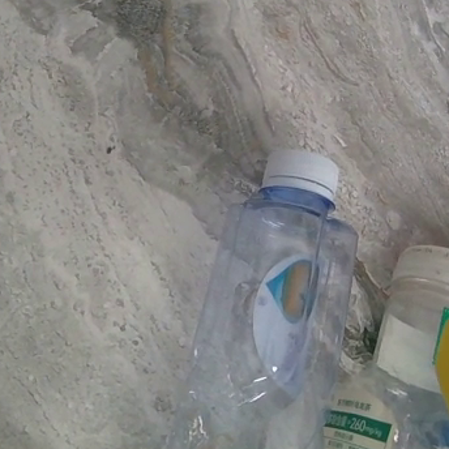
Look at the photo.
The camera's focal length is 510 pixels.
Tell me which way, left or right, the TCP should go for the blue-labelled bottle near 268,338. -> Right
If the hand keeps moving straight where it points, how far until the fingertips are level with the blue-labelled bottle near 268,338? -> About 9.9 centimetres
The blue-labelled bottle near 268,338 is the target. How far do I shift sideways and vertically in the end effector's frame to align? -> 3.8 centimetres right and 9.8 centimetres down
